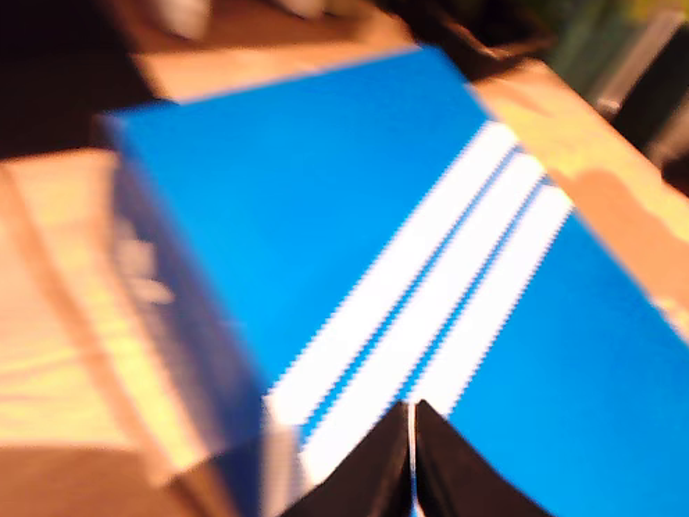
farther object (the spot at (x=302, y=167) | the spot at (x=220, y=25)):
the spot at (x=220, y=25)
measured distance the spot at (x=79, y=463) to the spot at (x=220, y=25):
40.0 cm
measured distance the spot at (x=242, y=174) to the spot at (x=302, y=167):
3.3 cm
